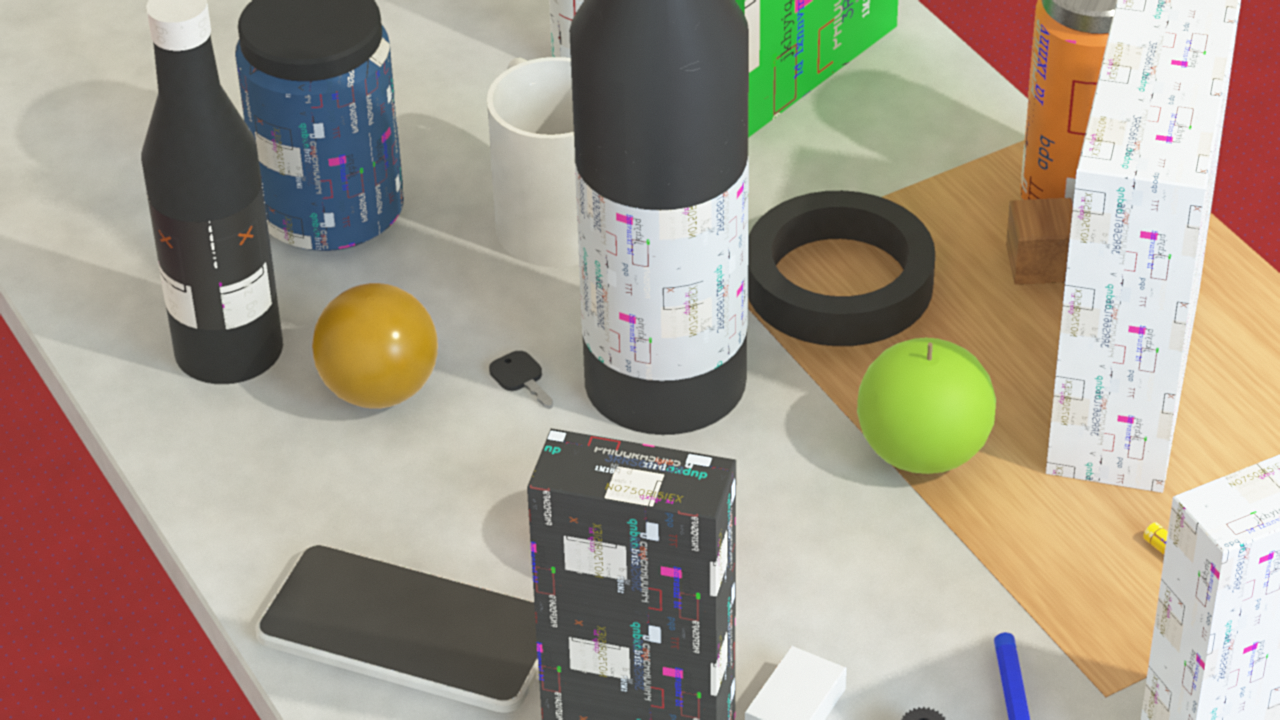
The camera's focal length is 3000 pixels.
Input: the box at (633, 580) further from lens than the mug at (534, 161)
Answer yes or no.
Output: no
Input: 72 centimetres: is the spot at pixel (355, 592) farther than that from the camera? Answer yes or no.
Output: yes
Input: Say the depth of the spot at pixel (559, 667). (Unit: cm)
Output: 139 centimetres
